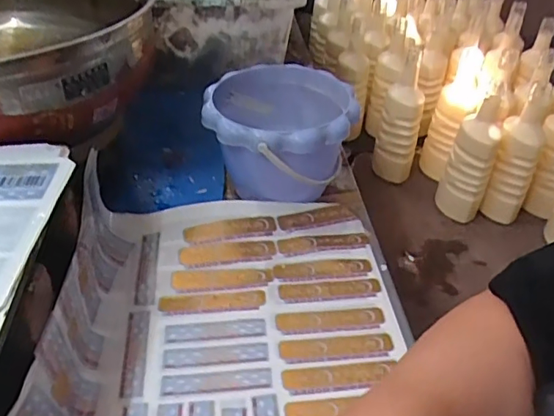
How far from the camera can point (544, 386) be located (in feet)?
0.917

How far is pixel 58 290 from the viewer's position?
1.203 ft

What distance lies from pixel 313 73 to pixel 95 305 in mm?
322

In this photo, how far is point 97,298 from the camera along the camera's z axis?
1.505ft

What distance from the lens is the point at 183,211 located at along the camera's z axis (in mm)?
538

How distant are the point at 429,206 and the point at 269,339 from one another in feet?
2.133

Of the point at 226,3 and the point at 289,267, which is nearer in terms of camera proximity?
the point at 289,267

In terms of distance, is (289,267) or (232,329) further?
(289,267)

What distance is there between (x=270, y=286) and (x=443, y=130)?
0.673m

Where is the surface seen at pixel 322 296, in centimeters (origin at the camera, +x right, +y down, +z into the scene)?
(4.0, 7.9, 47.8)

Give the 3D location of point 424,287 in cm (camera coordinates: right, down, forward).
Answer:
(23.3, 12.5, 84.6)

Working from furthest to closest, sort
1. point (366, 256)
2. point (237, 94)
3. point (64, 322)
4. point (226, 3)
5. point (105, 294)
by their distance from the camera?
1. point (226, 3)
2. point (237, 94)
3. point (366, 256)
4. point (105, 294)
5. point (64, 322)

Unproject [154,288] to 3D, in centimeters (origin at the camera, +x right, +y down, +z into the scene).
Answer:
(-10.9, 7.2, 47.9)

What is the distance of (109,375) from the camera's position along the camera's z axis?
0.417 m

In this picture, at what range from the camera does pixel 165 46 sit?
732mm

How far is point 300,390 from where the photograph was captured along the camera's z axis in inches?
16.01

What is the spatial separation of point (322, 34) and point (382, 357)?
1088 millimetres

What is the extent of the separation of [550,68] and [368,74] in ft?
1.258

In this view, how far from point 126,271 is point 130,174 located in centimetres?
15.2

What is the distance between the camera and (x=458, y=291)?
860 mm

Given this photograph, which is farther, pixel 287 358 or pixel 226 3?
pixel 226 3

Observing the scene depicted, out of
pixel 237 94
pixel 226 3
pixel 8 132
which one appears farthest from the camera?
pixel 226 3

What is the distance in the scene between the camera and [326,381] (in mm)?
416
